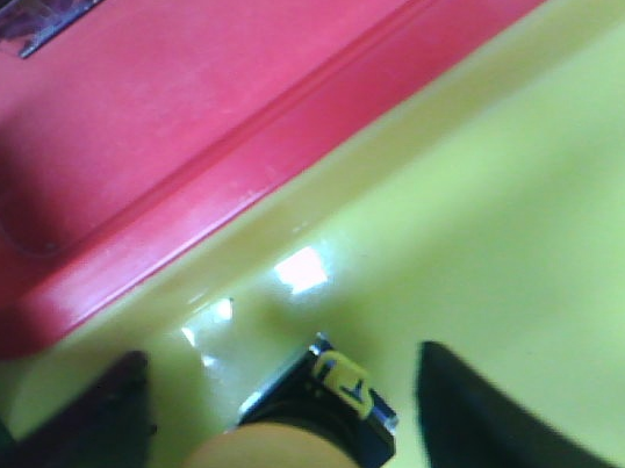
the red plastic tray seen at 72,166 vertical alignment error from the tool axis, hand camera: 30 mm up
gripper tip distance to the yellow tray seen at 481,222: 75 mm
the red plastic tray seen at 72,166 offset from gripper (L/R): 64 mm left
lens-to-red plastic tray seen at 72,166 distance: 169 mm
